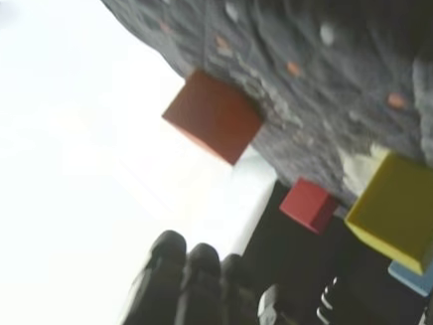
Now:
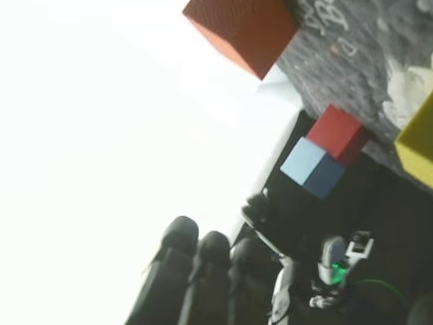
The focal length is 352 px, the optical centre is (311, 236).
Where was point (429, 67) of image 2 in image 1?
[370, 155]
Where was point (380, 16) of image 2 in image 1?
[325, 120]
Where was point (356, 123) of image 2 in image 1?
[324, 192]
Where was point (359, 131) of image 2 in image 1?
[328, 199]
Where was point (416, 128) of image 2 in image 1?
[361, 211]
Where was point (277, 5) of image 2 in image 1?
[243, 106]
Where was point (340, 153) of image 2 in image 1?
[312, 221]
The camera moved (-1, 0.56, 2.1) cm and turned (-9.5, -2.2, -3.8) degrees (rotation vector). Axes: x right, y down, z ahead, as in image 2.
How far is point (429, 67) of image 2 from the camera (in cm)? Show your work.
In image 1: (370, 155)
Lens distortion: too large to triangulate
Depth by eye: about 14.2 cm
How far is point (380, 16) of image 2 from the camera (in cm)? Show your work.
In image 1: (325, 120)
Lens distortion: too large to triangulate
Depth by eye: about 13.0 cm
